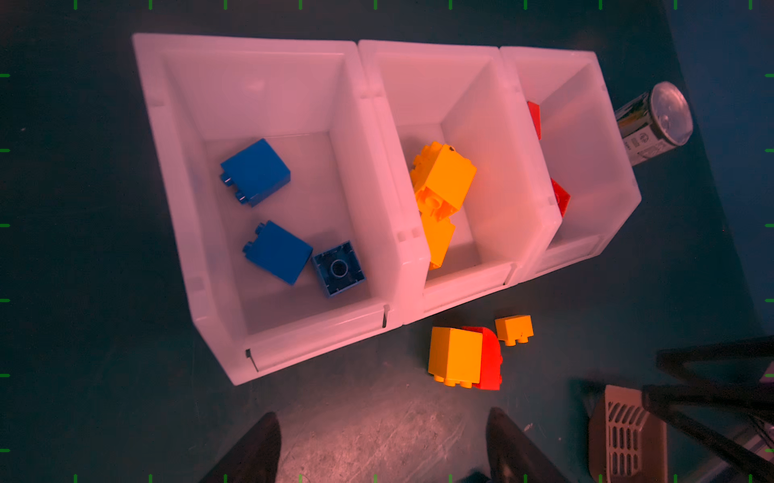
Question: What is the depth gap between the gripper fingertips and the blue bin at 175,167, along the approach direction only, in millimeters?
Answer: 78 millimetres

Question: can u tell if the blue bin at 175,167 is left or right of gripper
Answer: left

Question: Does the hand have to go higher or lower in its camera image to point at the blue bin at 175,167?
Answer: up

